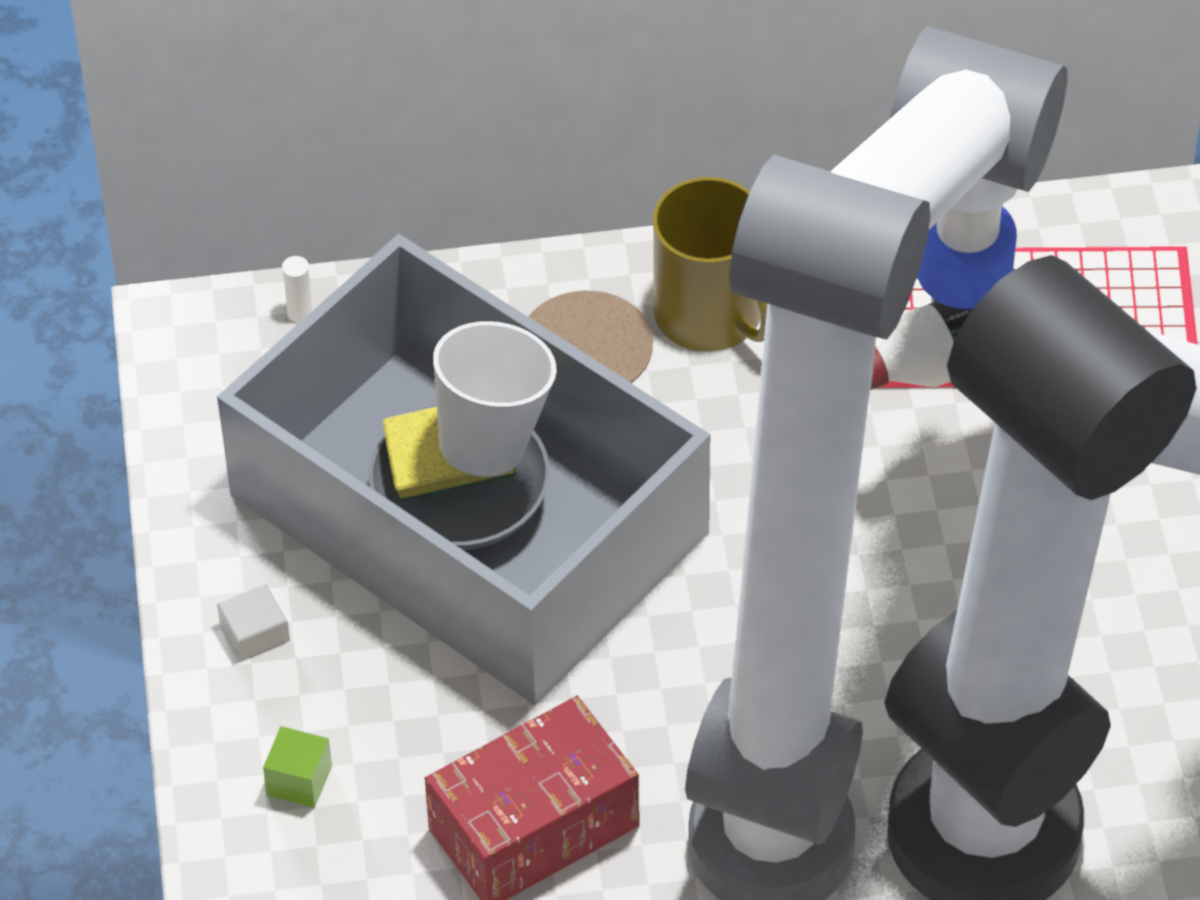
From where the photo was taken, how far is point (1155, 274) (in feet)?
10.691

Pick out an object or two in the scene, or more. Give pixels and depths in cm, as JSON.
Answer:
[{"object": "mug", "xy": [701, 267], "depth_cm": 315.6}, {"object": "box", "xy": [533, 801], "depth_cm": 290.8}]

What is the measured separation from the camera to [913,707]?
9.282 ft

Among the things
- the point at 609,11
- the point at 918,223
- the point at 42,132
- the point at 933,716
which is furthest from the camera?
the point at 42,132

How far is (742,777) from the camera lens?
9.312 ft

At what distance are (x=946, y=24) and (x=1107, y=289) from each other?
0.392 metres

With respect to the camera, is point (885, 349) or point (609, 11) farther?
point (609, 11)

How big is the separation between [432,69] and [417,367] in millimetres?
377

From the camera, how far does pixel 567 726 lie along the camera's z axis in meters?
2.946

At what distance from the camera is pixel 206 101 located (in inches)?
137.76

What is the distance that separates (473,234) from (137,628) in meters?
0.716

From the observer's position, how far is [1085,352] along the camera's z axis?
2536 millimetres

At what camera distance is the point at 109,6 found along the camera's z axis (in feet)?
11.139

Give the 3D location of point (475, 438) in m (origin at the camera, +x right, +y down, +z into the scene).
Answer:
(-0.089, -0.008, 3.027)

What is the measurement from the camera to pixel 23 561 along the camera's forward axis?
13.907 feet

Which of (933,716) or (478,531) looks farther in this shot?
(478,531)

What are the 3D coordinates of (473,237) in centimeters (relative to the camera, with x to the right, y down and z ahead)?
(-11.1, -18.6, 368.3)

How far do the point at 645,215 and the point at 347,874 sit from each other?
91.7 centimetres
